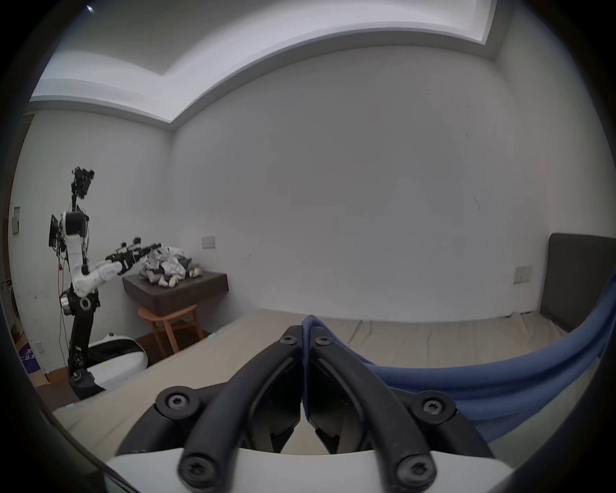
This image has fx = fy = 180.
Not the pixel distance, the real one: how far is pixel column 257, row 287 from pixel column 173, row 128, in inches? 80.6 inches
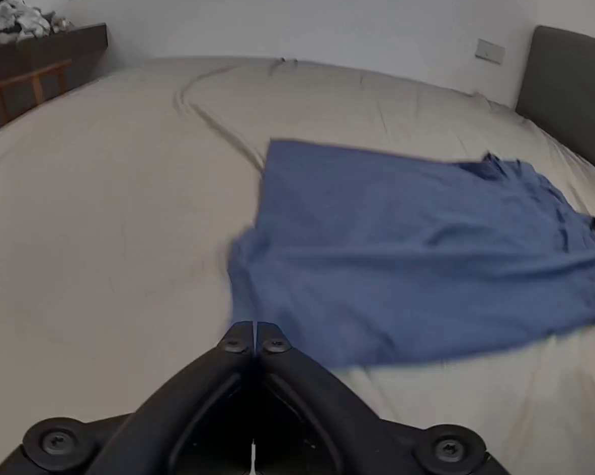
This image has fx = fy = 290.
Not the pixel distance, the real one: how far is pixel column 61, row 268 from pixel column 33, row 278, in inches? 1.5 inches
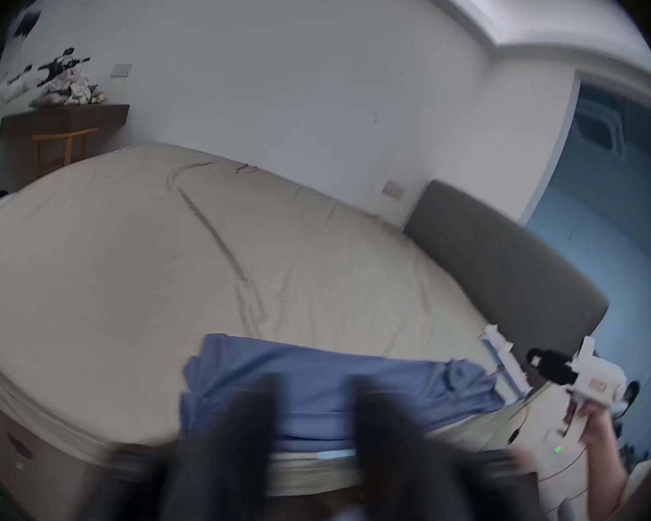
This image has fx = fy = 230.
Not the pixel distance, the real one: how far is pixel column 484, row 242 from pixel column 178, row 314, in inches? 54.1 inches
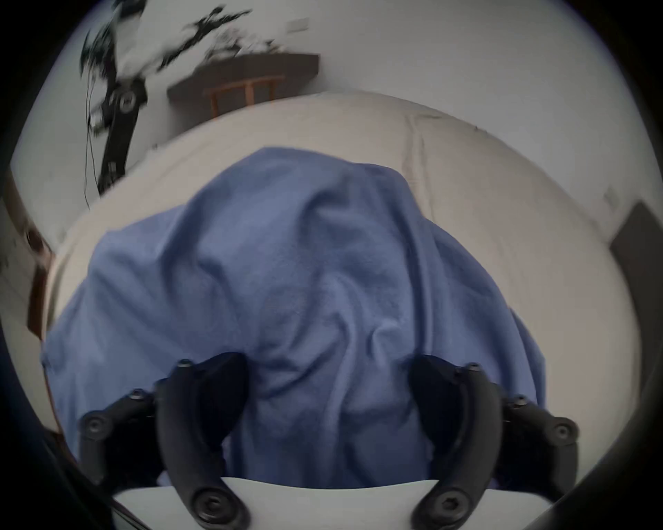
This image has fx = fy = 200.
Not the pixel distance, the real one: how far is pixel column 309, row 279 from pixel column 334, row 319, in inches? 1.3 inches
